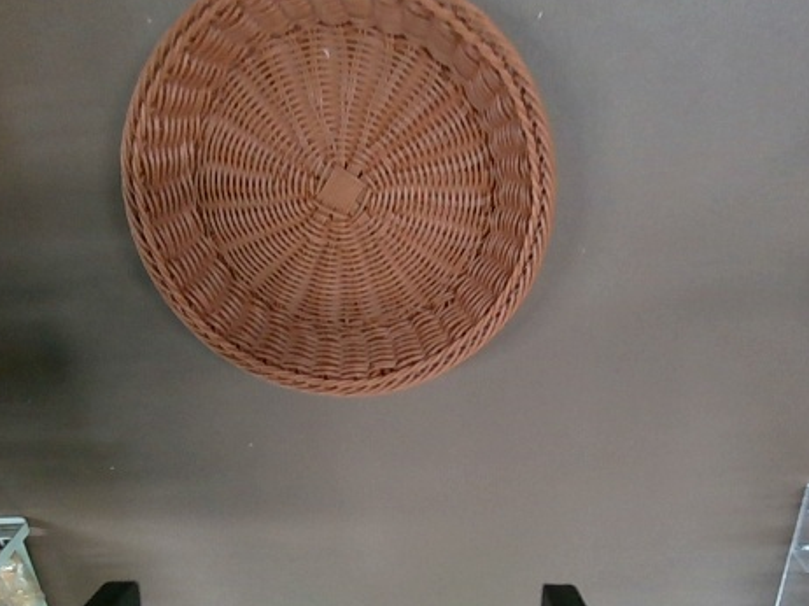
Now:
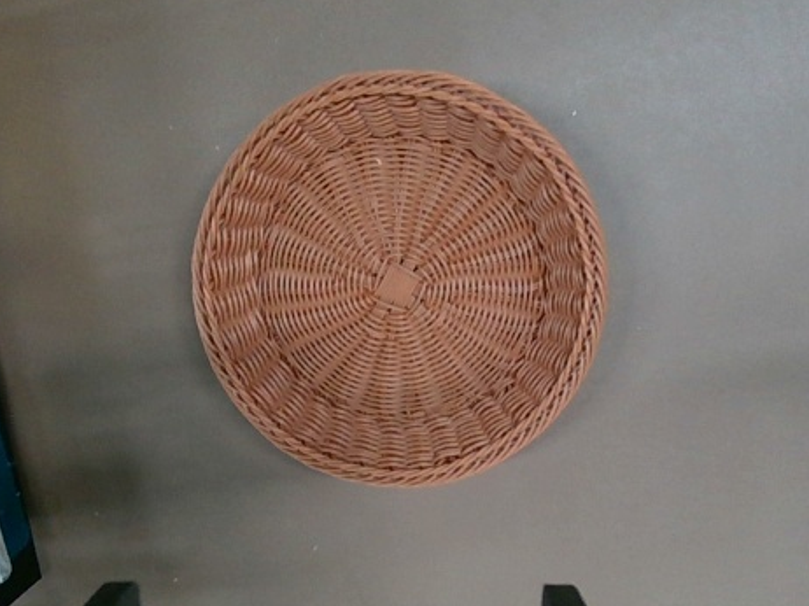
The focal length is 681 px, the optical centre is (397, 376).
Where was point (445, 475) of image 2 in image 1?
[379, 387]
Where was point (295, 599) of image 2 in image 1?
[230, 492]
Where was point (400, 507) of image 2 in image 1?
[335, 411]
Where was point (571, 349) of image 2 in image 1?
[512, 271]
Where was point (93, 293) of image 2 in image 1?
[15, 174]
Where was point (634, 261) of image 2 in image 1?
[586, 182]
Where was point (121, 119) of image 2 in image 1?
out of view
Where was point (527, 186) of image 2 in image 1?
[482, 95]
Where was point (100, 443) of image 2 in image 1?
[30, 332]
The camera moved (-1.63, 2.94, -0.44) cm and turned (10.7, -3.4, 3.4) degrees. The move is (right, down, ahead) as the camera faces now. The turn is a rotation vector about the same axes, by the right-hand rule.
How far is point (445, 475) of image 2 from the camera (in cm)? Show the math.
Same point in image 1: (379, 387)
Lens distortion: small
With the camera's turn undone = (379, 387) rotated by (-10.7, 3.4, -3.4) degrees = (424, 516)
Parallax in y = 516 - 475 = 41 px
Pixels from centre = 516 - 376 = 140 px
Depth = (focal length · move down - pixels from centre · move ahead) / parallax = (681 · 2.94 - 140 · (-0.44)) / 41 = (2002.14 - (-61.6)) / 41 = 2063.74 / 41 = 50.3 cm
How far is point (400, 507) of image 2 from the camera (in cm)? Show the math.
Same point in image 1: (335, 411)
Lens distortion: small
With the camera's turn undone = (335, 411) rotated by (-10.7, 3.4, -3.4) degrees = (381, 543)
Parallax in y = 543 - 507 = 36 px
Pixels from centre = 543 - 376 = 167 px
Depth = (focal length · move down - pixels from centre · move ahead) / parallax = (681 · 2.94 - 167 · (-0.44)) / 36 = (2002.14 - (-73.48)) / 36 = 2075.62 / 36 = 57.7 cm
